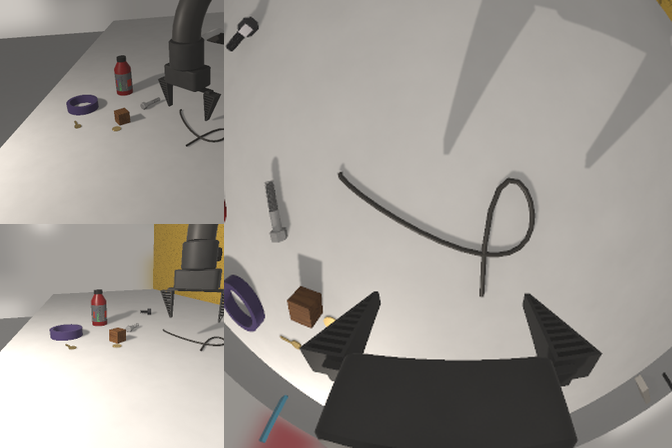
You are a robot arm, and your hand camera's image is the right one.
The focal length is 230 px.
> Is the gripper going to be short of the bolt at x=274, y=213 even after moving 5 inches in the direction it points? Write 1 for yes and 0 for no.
0
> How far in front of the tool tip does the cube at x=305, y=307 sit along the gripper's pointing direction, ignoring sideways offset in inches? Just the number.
1.3
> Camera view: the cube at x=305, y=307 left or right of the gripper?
left
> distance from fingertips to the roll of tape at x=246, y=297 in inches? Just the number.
12.2
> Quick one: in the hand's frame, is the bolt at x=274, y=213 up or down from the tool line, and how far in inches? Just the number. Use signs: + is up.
2.2
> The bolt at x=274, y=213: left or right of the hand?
left
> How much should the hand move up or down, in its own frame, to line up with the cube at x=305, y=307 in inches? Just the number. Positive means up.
-1.9
